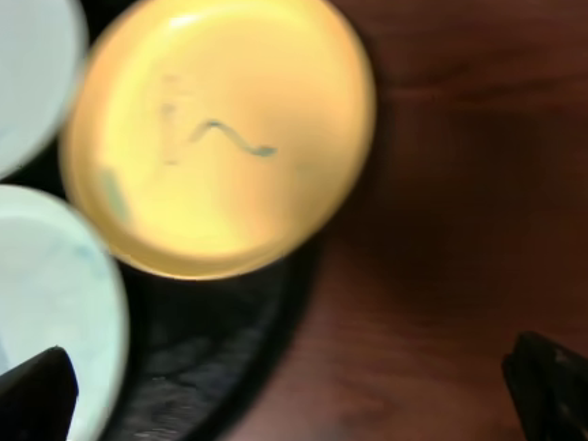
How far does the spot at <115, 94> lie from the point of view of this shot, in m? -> 0.274m
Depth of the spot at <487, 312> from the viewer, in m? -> 0.239m
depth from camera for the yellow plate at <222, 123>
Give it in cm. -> 25.8cm
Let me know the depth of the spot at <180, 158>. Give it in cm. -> 26.1cm
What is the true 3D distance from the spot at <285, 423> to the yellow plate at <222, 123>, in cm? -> 17.0cm
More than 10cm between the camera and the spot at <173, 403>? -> yes
